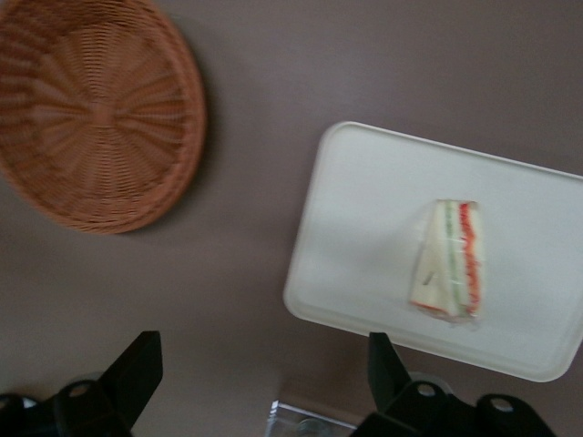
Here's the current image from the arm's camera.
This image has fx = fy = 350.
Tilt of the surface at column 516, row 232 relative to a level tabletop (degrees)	0
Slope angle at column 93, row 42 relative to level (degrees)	5
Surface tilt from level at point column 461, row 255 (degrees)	37
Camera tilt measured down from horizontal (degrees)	76
